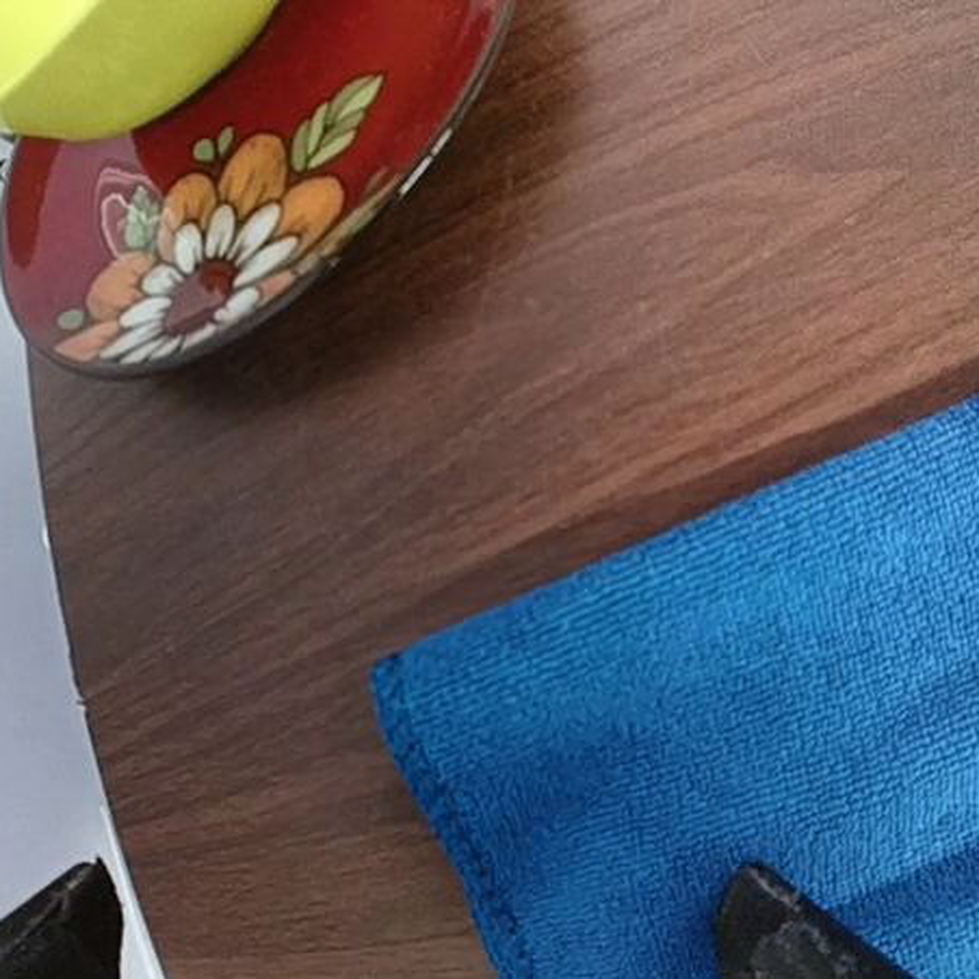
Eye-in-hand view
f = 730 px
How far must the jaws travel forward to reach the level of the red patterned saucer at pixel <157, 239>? Around 4.2 inches forward.
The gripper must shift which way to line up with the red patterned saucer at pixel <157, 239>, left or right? My answer: left.
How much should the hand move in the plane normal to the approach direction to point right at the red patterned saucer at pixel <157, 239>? The gripper should go 2.5 inches left and 3.5 inches up.
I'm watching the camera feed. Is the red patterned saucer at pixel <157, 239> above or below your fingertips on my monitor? The red patterned saucer at pixel <157, 239> appears above the fingertips in the picture.
